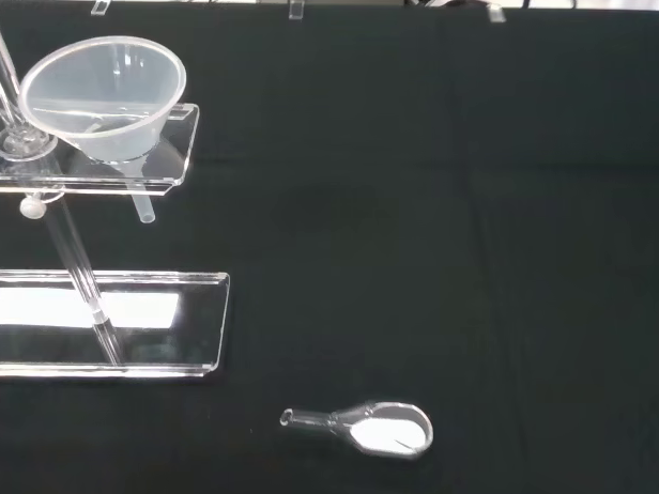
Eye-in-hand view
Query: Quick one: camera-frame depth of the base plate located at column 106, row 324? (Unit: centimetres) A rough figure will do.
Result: Approx. 52 centimetres
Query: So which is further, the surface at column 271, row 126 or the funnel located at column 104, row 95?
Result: The surface at column 271, row 126
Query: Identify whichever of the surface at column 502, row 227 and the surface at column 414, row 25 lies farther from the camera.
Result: The surface at column 414, row 25
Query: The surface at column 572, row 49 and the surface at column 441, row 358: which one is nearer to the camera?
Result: The surface at column 441, row 358
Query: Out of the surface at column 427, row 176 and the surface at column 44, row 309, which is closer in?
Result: The surface at column 44, row 309
